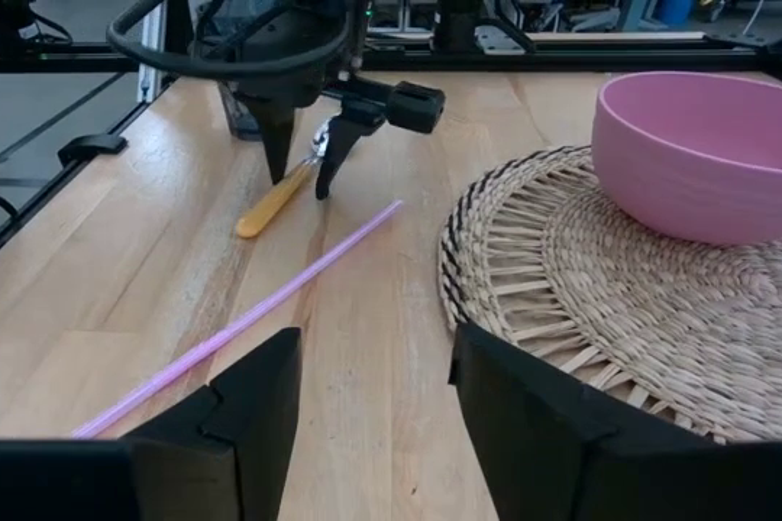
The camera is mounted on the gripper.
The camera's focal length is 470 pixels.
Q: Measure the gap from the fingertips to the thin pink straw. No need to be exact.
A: around 17 cm
